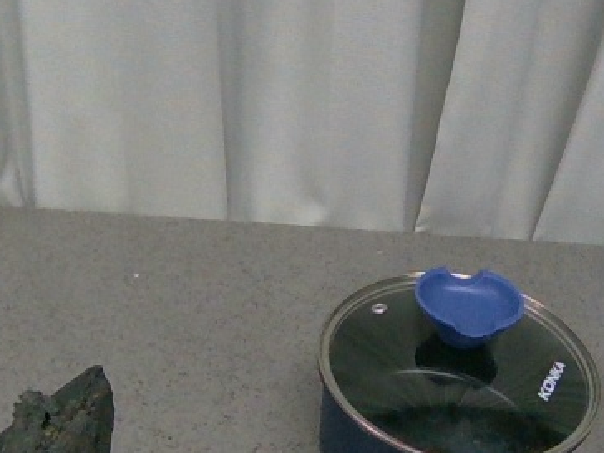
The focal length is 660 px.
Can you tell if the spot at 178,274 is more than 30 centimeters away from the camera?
yes
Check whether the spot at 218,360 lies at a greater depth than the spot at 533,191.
no
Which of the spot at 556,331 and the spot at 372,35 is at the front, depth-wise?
the spot at 556,331
